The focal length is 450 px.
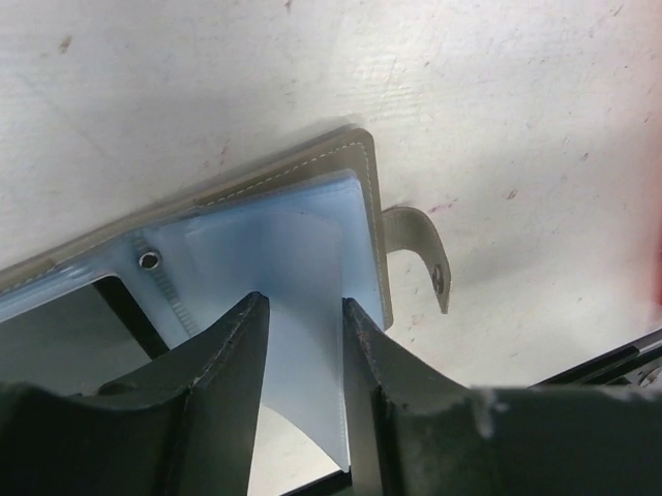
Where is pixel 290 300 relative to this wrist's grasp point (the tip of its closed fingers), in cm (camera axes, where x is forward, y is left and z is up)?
(0.1, 0.4, 0.1)

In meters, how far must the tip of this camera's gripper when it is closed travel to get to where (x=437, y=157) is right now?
0.08

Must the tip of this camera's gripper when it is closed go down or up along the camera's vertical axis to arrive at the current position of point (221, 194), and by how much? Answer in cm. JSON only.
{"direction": "up", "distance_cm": 3.5}

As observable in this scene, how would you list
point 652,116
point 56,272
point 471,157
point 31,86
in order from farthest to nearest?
point 652,116 > point 471,157 > point 56,272 > point 31,86

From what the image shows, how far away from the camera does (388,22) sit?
0.433ft

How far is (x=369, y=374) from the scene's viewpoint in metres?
0.08

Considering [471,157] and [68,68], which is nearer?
[68,68]

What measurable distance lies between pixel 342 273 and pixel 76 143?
8.7cm

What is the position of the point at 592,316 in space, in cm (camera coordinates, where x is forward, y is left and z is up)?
(33.6, -19.4, -5.1)

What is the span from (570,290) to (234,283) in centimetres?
24.0

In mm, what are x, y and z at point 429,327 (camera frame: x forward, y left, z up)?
(240, -53, -42)

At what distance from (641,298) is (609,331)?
36mm

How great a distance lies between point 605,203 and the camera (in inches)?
9.77

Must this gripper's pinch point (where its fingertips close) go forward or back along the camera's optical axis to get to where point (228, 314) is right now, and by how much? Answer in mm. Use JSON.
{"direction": "back", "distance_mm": 29}

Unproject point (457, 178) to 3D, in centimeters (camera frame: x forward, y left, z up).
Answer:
(18.3, -5.1, 2.8)

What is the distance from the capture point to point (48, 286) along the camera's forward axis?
0.12m

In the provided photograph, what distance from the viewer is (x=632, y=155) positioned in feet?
0.77

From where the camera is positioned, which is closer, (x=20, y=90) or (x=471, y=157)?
(x=20, y=90)

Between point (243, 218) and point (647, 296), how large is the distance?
365 millimetres

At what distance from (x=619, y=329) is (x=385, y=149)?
329mm

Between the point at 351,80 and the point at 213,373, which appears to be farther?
the point at 351,80

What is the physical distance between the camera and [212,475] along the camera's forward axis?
0.07m

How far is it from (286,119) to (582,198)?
178mm

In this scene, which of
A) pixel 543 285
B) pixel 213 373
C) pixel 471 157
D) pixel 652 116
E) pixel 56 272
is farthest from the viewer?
pixel 543 285

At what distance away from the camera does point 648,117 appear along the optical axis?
0.22 m

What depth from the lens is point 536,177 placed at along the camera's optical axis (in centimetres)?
20.7

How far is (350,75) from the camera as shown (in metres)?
0.14
